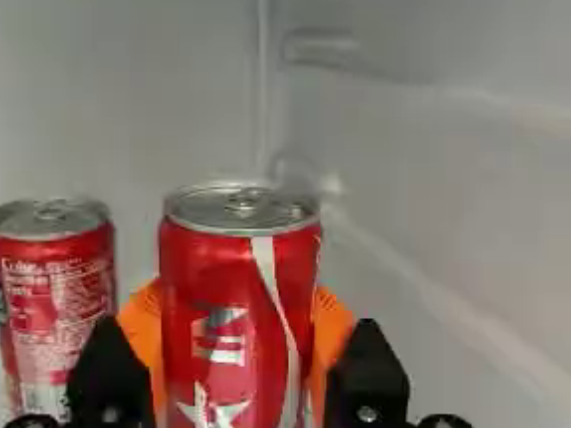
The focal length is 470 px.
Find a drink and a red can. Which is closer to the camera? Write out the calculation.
Drink: at (50, 247), depth ~ 20.1 cm
Red can: at (261, 273), depth ~ 14.3 cm
Compare the depths: 14.3 < 20.1
Answer: red can
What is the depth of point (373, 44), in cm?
24.2
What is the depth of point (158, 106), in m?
0.339
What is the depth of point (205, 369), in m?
0.157
